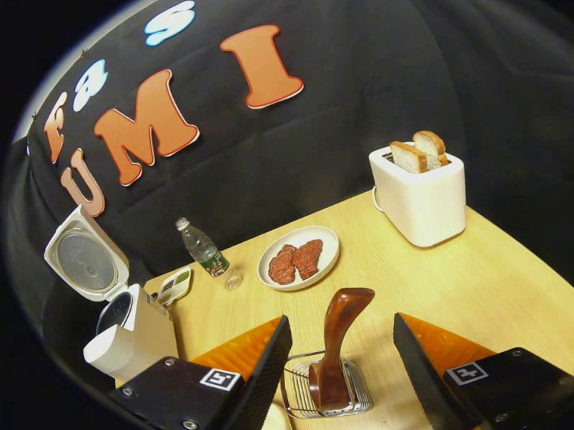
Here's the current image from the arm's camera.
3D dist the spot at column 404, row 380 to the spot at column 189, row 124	777 mm
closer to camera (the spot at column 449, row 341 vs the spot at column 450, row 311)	the spot at column 449, row 341
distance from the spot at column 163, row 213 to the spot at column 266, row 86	562 mm
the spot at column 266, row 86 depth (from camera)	518 mm
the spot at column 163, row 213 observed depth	721 mm
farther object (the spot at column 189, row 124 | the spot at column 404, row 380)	the spot at column 189, row 124
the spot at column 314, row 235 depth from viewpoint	560 mm
